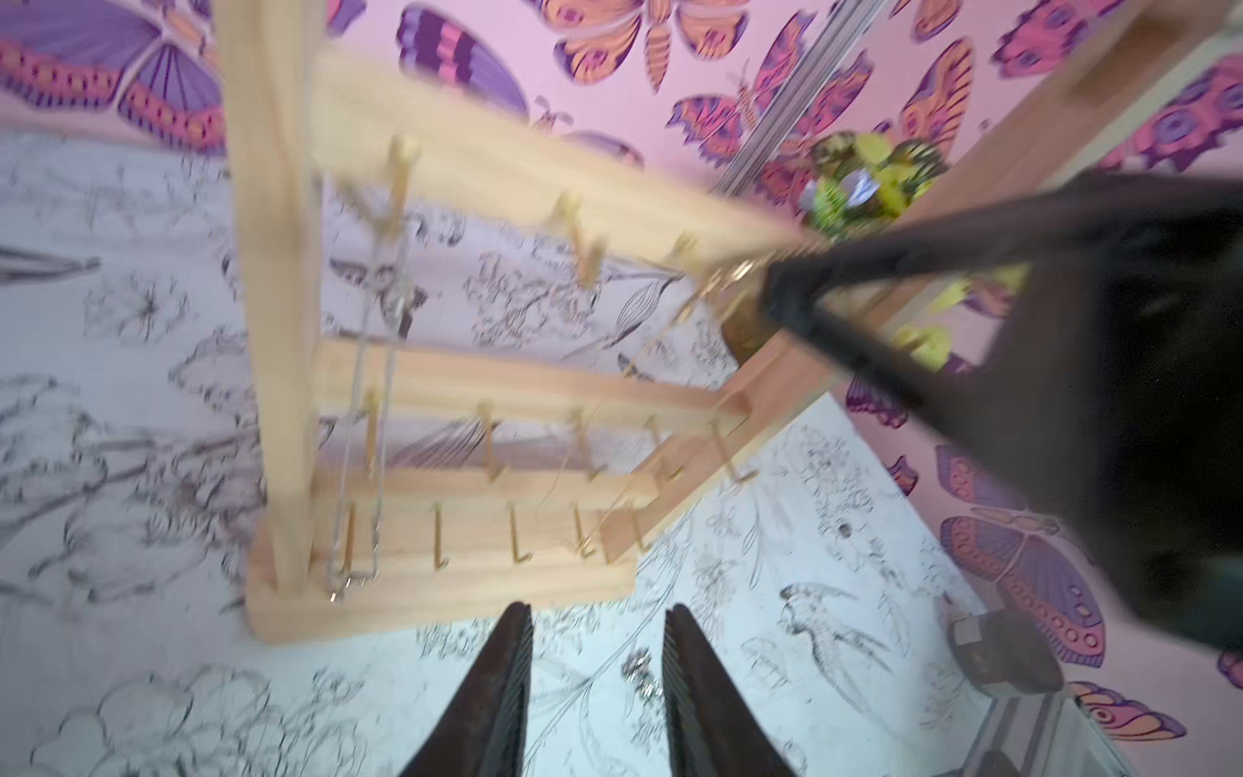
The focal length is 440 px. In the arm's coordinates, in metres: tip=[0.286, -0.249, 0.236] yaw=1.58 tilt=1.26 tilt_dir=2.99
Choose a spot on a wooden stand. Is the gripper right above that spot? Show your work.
Wooden stand: pixel (321, 98)
Going straight down, the gripper lands at: (423, 741)
Offset right in the picture ≈ -0.086 m
Offset up in the picture ≈ 0.080 m
Picture right, in the arm's axes = (cos(yaw), sin(yaw)) = (cos(1.58), sin(1.58)) = (-0.009, 1.000)
Picture up, in the arm's axes = (-sin(yaw), cos(yaw)) = (-1.000, -0.009)
Move = offset right · picture right + offset up · picture up = -0.086 · (-0.009, 1.000) + 0.080 · (-1.000, -0.009) = (-0.079, -0.087) m
Goal = tip + move = (0.286, -0.249) + (-0.079, -0.087) = (0.207, -0.336) m
Length of the move = √((-0.079)² + (-0.087)²) = 0.118 m
Lined up (within 0.02 m)? 0.118 ≥ 0.02, so no
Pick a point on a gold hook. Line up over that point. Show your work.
Gold hook: pixel (520, 559)
Going straight down, the gripper lands at: (423, 741)
Offset right in the picture ≈ 0.034 m
Offset up in the picture ≈ 0.091 m
Picture right, in the arm's axes = (cos(yaw), sin(yaw)) = (cos(1.58), sin(1.58)) = (-0.009, 1.000)
Picture up, in the arm's axes = (-sin(yaw), cos(yaw)) = (-1.000, -0.009)
Move = offset right · picture right + offset up · picture up = 0.034 · (-0.009, 1.000) + 0.091 · (-1.000, -0.009) = (-0.091, 0.033) m
Goal = tip + move = (0.286, -0.249) + (-0.091, 0.033) = (0.195, -0.216) m
Length of the move = √((-0.091)² + 0.033²) = 0.097 m
Lined up before moving (within 0.02 m)? 0.097 ≥ 0.02, so no
